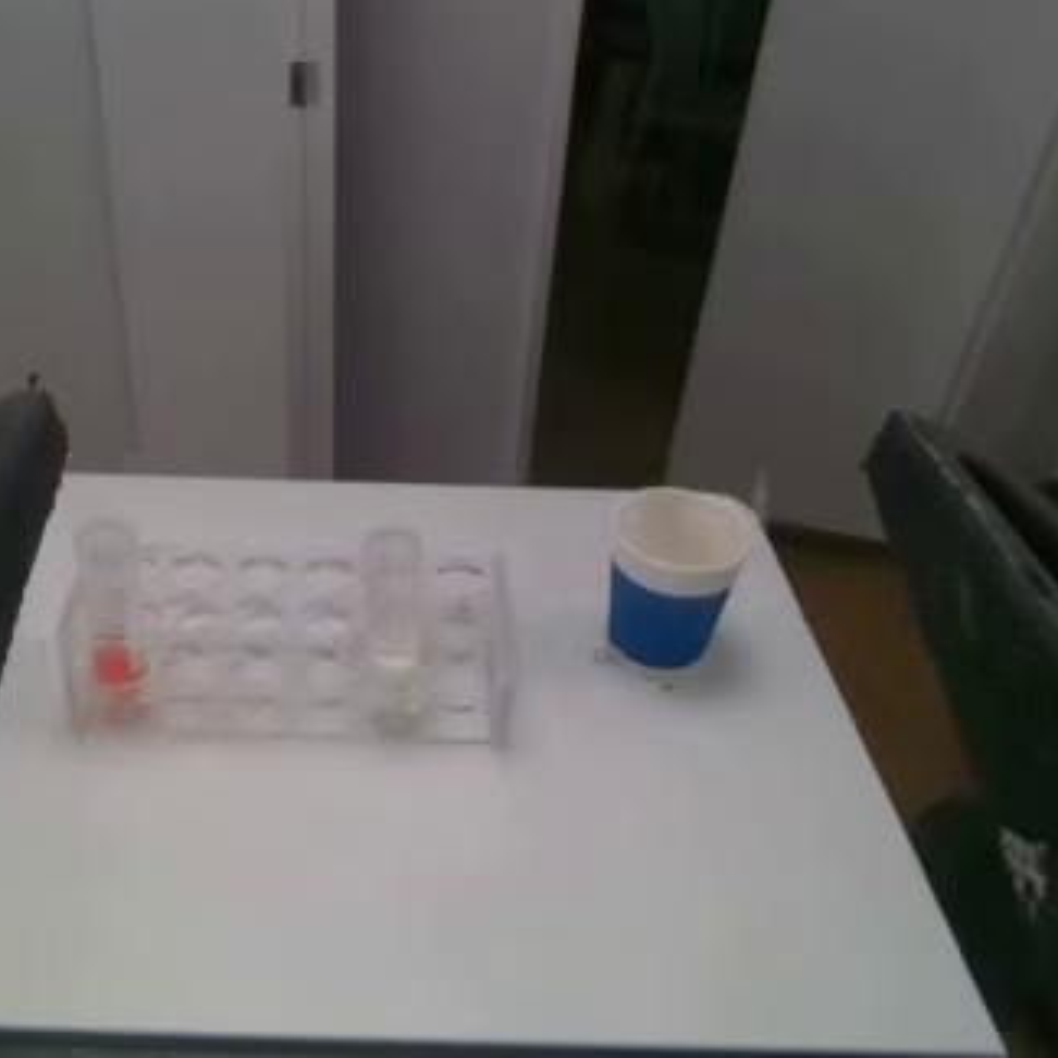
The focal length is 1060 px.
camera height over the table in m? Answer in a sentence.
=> The camera is at 0.441 m.
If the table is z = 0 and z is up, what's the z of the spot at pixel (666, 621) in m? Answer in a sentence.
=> Its height is 0.049 m.
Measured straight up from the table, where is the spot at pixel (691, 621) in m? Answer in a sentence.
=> Its height is 0.050 m.
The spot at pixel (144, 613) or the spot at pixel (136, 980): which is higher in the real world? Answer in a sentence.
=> The spot at pixel (144, 613) is higher.
